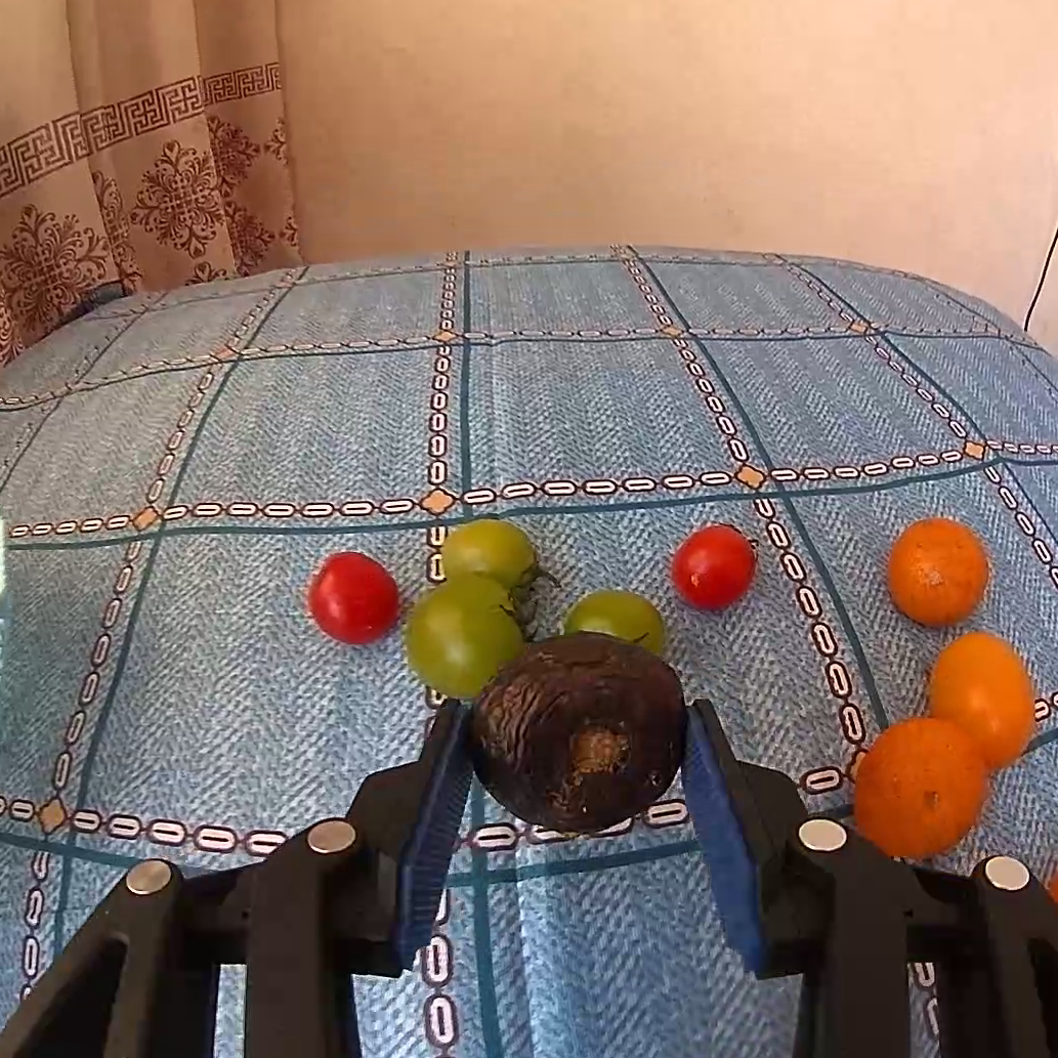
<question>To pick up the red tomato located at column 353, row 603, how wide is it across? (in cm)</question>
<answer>about 2.9 centimeters</answer>
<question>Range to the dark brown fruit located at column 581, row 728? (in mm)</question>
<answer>about 111 millimeters</answer>
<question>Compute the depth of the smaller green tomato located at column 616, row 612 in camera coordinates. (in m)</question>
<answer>about 0.178 meters</answer>
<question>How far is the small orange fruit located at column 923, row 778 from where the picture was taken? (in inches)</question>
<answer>about 5.4 inches</answer>
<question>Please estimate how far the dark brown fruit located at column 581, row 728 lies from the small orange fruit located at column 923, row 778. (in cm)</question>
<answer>about 9.6 centimeters</answer>
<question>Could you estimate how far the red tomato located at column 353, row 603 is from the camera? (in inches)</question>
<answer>about 7.3 inches</answer>
